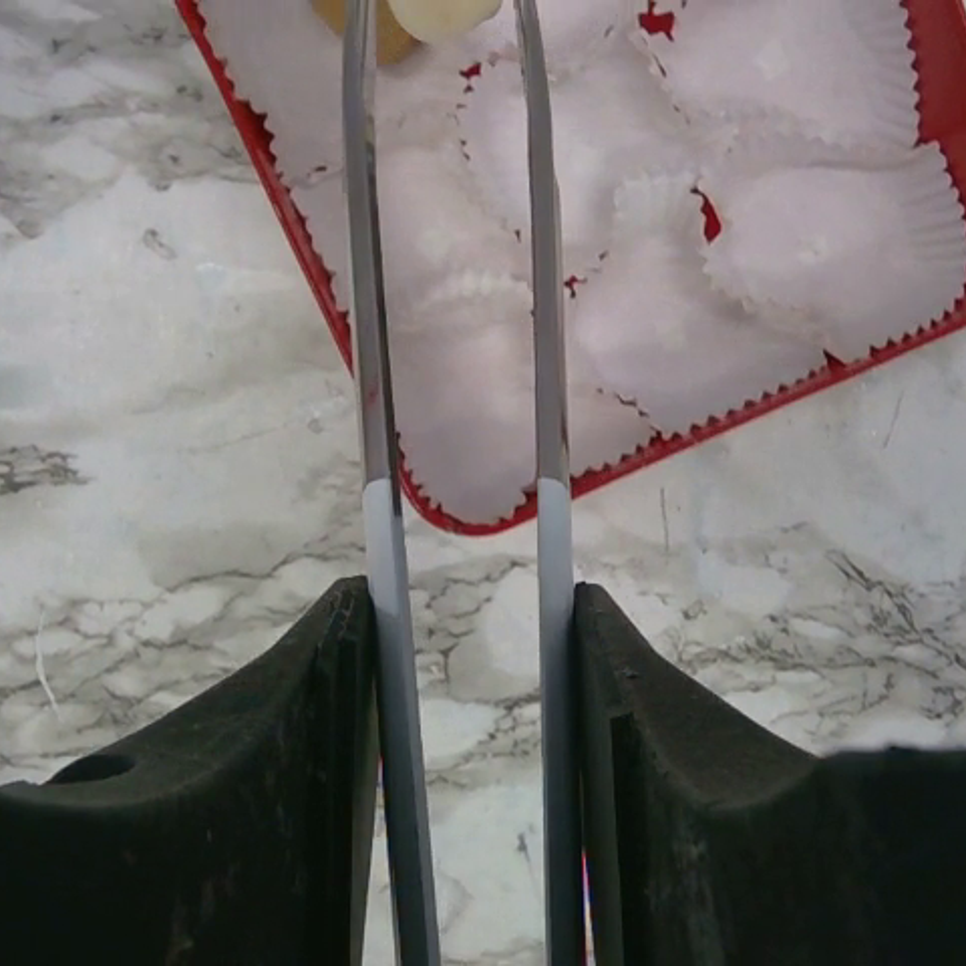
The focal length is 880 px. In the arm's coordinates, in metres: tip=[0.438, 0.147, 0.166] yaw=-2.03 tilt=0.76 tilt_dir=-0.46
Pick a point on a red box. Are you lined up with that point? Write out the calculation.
Red box: pixel (958, 99)
Where the gripper would land if lowered vertically: (492, 519)
Gap right in the image: about 0.129 m
Gap up in the image: about 0.114 m
Image right, in the arm's axes = (cos(yaw), sin(yaw)) = (cos(-2.03), sin(-2.03)) = (-0.443, -0.896)
Image up, in the arm's axes = (-sin(yaw), cos(yaw)) = (0.896, -0.443)
Move = gap right * image right + gap up * image up = 0.129 * (-0.443, -0.896) + 0.114 * (0.896, -0.443) = (0.045, -0.166) m
Goal = tip + move = (0.438, 0.147) + (0.045, -0.166) = (0.483, -0.019) m
Length of the move = sqrt(0.045^2 + (-0.166)^2) = 0.172 m
Lined up (within 0.02 m)? 0.172 >= 0.02, so no
